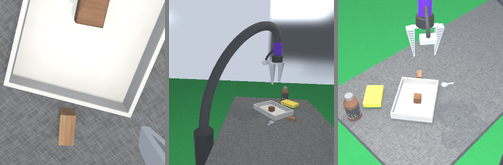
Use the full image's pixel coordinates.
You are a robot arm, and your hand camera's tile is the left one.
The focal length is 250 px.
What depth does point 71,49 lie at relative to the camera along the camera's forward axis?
0.311 metres

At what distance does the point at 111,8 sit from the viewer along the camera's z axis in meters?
0.298

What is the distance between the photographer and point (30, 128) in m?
0.350

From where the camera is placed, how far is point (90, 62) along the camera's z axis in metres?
0.320

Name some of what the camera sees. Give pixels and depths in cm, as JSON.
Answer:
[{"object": "tray", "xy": [133, 20], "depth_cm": 30.6}, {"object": "block", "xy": [91, 10], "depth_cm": 26.7}]

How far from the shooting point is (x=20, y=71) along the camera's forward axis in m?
0.315

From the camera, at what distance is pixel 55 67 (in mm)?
318

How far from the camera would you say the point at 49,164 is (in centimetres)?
37.6
